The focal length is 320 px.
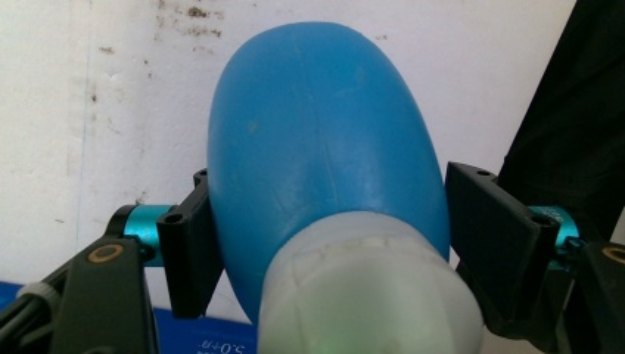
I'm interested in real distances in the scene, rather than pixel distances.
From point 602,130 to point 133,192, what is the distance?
0.364 meters

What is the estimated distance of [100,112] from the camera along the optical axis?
0.208 metres

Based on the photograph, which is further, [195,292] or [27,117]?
[27,117]

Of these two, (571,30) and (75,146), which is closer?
(75,146)

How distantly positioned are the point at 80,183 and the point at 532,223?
0.848 ft

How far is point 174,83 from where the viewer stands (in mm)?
207

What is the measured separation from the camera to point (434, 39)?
0.701 feet

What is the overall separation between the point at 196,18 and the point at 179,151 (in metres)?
0.086

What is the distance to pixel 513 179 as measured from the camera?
29.2cm

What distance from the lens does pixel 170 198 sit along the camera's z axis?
23.0cm

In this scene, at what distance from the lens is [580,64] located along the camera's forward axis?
0.256 metres

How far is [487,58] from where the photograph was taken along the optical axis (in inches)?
8.70

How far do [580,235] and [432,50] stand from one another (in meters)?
0.172

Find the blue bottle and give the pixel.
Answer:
(325, 140)

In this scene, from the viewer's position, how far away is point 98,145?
21.4 cm

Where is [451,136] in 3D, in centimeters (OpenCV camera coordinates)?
(10.3, -3.0, 23.6)

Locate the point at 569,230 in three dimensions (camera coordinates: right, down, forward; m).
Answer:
(0.062, 0.013, 0.077)
